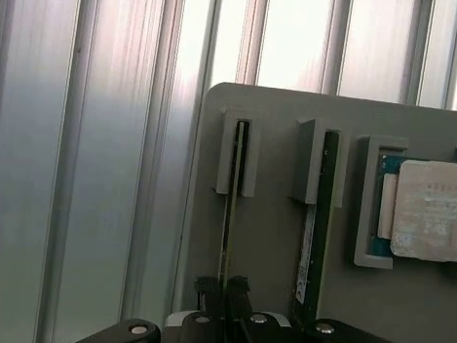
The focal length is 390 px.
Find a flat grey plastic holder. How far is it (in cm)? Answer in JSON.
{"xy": [439, 331], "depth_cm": 17.7}
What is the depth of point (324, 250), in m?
0.151
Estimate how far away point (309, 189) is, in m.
0.156
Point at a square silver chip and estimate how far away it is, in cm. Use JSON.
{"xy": [438, 209], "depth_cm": 16.3}
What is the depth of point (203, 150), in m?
0.177
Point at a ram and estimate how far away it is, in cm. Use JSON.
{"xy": [232, 206], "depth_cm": 15.6}
